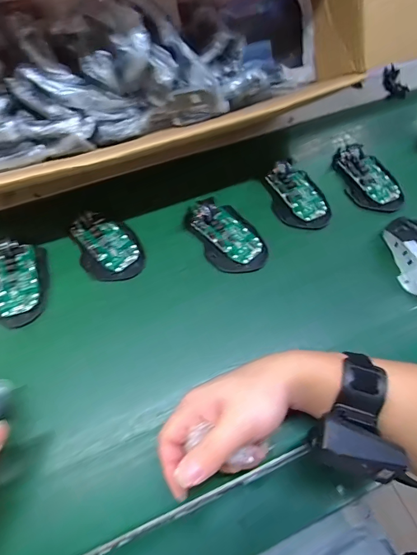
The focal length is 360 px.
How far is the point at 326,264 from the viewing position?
1.626ft

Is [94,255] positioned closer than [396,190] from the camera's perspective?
Yes

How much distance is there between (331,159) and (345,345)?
266 mm

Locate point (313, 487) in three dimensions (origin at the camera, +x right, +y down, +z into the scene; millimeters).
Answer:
(94, 189, 338)

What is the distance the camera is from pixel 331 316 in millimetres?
513

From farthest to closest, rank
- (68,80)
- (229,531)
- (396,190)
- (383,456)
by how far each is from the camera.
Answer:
(396,190)
(68,80)
(229,531)
(383,456)

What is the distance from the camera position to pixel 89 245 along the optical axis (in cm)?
44.0

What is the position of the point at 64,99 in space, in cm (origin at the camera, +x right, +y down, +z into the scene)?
(-15.8, -19.5, 38.7)

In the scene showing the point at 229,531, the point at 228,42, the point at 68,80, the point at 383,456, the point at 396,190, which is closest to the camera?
the point at 383,456

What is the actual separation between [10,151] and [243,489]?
434mm

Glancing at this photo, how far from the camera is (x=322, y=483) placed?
1.113ft

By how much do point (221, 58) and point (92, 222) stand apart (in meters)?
0.267

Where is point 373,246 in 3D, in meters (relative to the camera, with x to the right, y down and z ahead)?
(0.209, -0.041, 0.469)

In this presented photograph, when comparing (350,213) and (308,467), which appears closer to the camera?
(308,467)

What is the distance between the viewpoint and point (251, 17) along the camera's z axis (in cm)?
47.7

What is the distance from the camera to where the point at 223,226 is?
0.460 meters

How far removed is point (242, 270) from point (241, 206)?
13.2cm

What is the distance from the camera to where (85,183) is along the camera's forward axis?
528 mm

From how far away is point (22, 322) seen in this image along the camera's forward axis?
40.6 centimetres

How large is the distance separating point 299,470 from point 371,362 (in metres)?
0.117

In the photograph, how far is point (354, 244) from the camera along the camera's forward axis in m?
0.476

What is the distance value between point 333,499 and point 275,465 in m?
0.059

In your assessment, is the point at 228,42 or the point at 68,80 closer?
the point at 68,80
